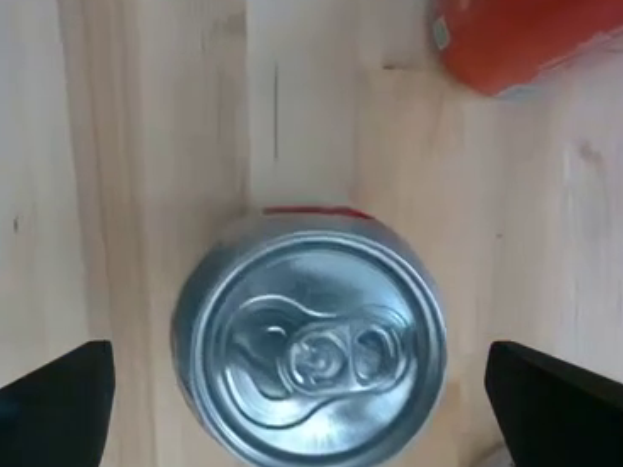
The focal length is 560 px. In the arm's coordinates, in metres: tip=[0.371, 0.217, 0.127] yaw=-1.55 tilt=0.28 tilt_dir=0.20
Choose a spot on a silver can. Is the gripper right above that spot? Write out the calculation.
Silver can: pixel (309, 333)
Where the gripper would land: (317, 361)
Offset right in the image ≈ -0.002 m
Offset up in the image ≈ 0.006 m
Image right, in the arm's axes = (cos(yaw), sin(yaw)) = (cos(-1.55), sin(-1.55)) = (0.021, -1.000)
Image up, in the arm's axes = (-sin(yaw), cos(yaw)) = (1.000, 0.021)
Move = offset right × image right + offset up × image up = -0.002 × (0.021, -1.000) + 0.006 × (1.000, 0.021) = (0.006, 0.002) m
Goal = tip + move = (0.371, 0.217) + (0.006, 0.002) = (0.377, 0.219) m
Length of the move = √(0.006² + 0.002²) = 0.006 m
Lined up (within 0.02 m)? 0.006 < 0.02, so yes
